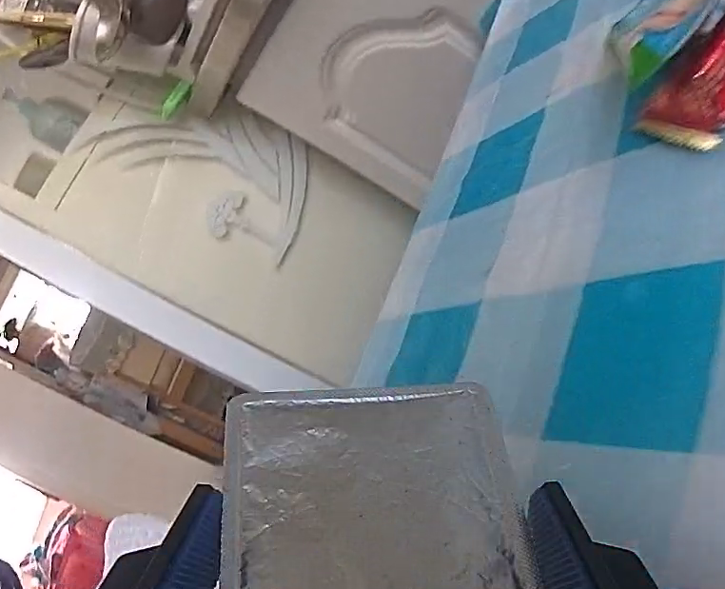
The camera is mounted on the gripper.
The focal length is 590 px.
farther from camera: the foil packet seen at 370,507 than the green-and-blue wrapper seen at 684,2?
No.
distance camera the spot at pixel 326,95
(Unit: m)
Approximately 0.683 m.
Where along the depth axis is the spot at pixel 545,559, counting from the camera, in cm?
Approximately 10.2 cm.
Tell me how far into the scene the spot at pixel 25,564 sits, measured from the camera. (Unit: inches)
Approximately 144.7 in.
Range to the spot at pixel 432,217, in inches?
Approximately 12.9 in.
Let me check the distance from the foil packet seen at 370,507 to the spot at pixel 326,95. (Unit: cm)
Approximately 63.7 cm.
